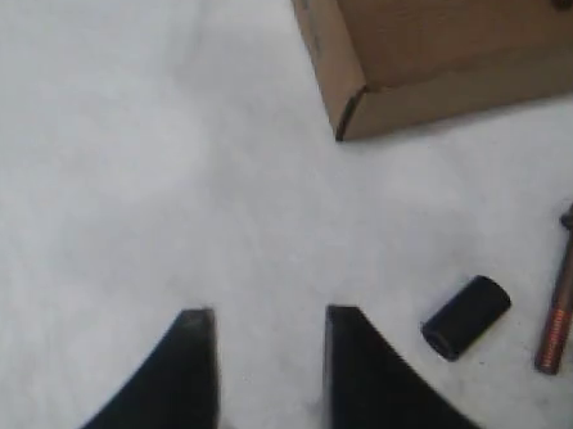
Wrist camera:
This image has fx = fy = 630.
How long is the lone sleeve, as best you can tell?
3.7 cm
